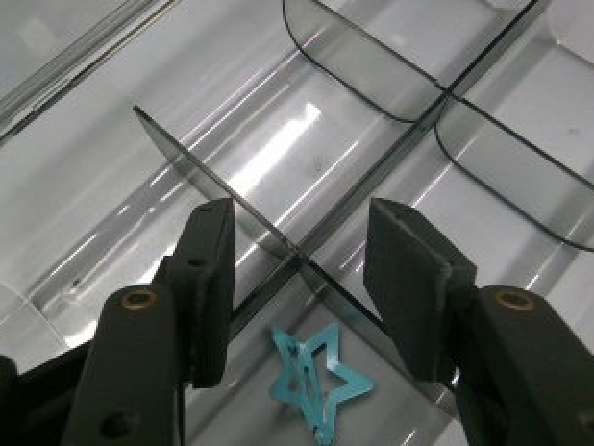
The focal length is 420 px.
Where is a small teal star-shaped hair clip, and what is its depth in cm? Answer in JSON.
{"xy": [320, 410], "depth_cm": 10.4}
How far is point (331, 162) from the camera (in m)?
0.132
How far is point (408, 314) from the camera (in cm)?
7.1
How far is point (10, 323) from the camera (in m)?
0.113
